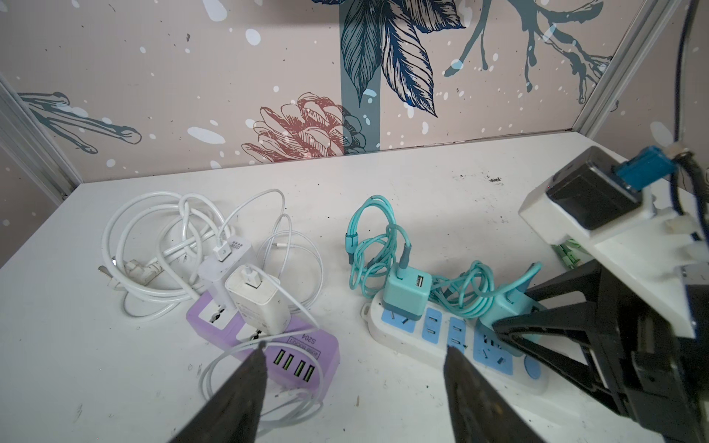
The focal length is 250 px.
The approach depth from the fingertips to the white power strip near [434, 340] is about 10.1 cm.
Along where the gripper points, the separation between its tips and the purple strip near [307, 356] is 8.4 cm.
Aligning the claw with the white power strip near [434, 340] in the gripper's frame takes 7.8 cm right and 12.0 cm down.
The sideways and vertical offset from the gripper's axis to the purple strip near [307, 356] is 4.1 cm left and 11.8 cm down.
